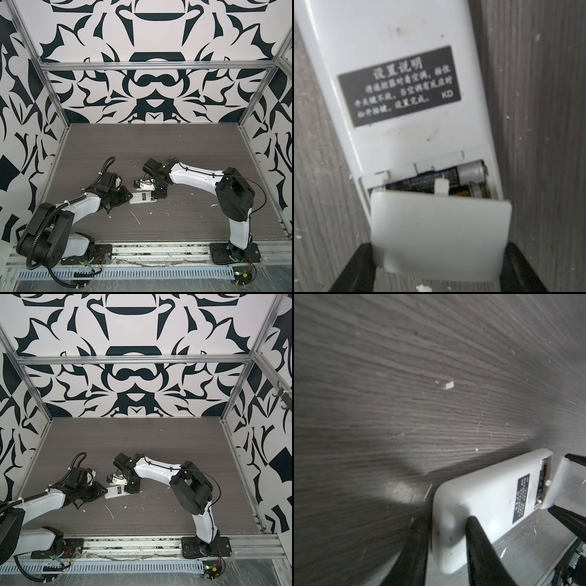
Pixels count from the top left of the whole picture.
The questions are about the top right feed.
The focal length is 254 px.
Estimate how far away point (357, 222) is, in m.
0.118
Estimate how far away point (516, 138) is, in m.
0.110
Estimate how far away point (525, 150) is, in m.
0.112
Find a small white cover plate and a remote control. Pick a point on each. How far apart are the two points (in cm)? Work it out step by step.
Small white cover plate: pixel (440, 232), depth ≈ 8.4 cm
Remote control: pixel (373, 0), depth ≈ 7.6 cm
Gap across the image ≈ 7.2 cm
Depth gap = 8.4 - 7.6 = 0.8 cm
Total distance = √(gap across the image² + depth gap²) = √(7.2² + 0.8²) = 7.2 cm
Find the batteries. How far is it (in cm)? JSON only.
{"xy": [440, 177], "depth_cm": 9.2}
